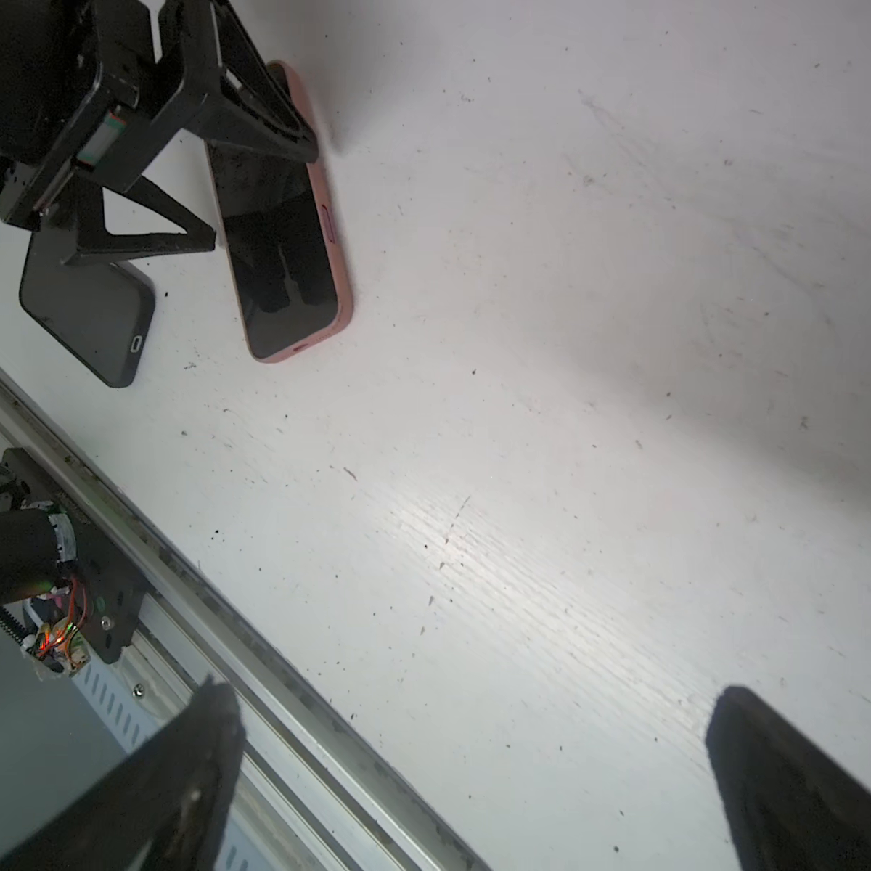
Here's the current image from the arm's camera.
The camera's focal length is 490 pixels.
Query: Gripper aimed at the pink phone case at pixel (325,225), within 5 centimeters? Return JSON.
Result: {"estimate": false}
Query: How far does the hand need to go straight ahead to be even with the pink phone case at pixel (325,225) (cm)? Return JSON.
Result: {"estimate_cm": 22.6}
